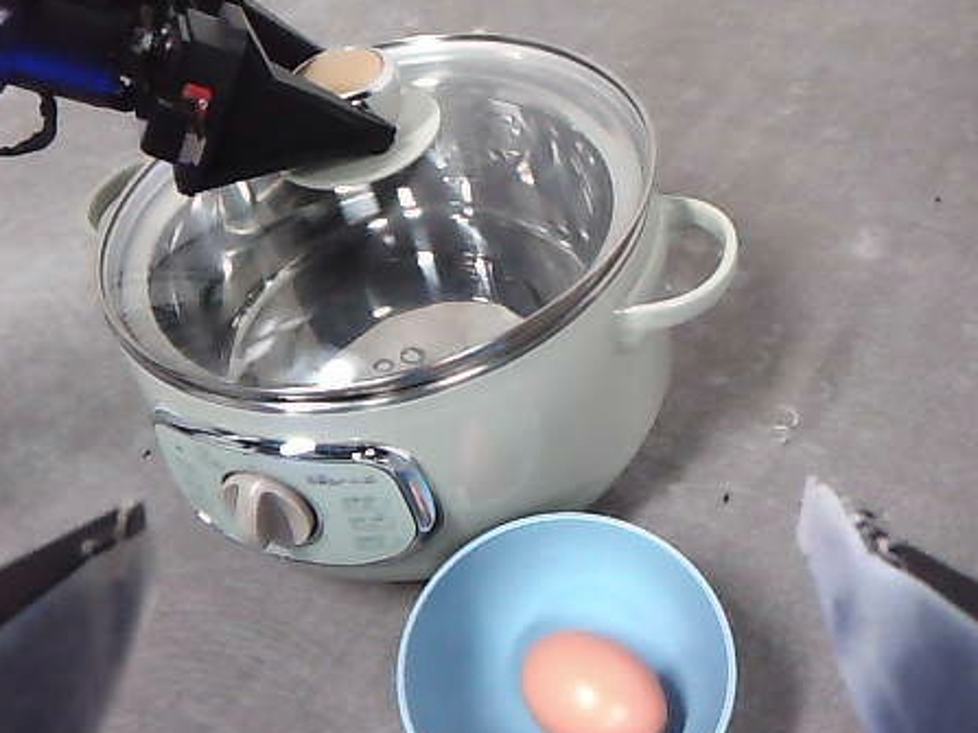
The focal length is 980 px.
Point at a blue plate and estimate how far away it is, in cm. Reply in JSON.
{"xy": [438, 692], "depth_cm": 37.2}
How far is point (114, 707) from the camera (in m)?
0.423
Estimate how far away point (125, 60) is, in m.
0.336
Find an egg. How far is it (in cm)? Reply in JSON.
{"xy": [596, 692], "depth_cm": 35.9}
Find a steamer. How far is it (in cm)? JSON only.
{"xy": [534, 405], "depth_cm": 36.8}
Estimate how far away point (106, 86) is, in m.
0.340
